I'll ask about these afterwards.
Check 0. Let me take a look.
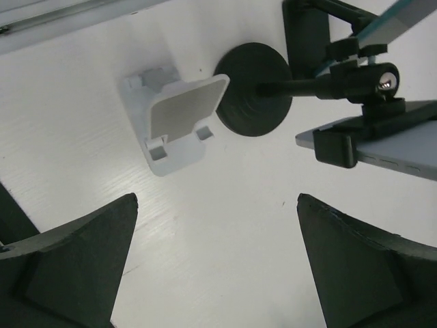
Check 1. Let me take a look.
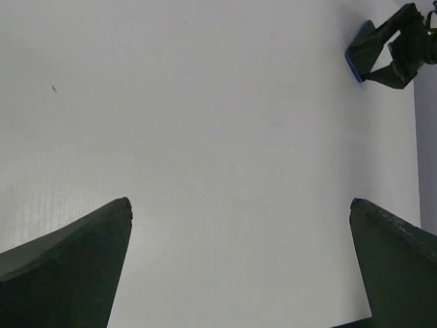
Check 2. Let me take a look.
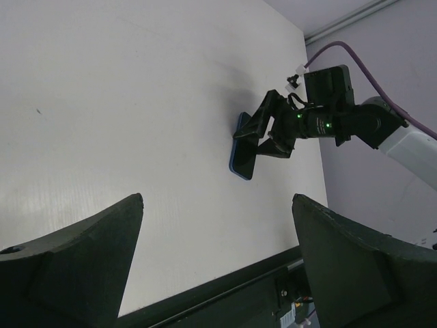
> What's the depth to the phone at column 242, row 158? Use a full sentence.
The phone at column 242, row 158 has a depth from the camera of 574 mm.
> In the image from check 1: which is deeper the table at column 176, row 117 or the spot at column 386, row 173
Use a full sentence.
Given the table at column 176, row 117 and the spot at column 386, row 173, the farther one from the lens is the spot at column 386, row 173.
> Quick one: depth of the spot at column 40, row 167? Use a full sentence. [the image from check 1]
The depth of the spot at column 40, row 167 is 343 mm.
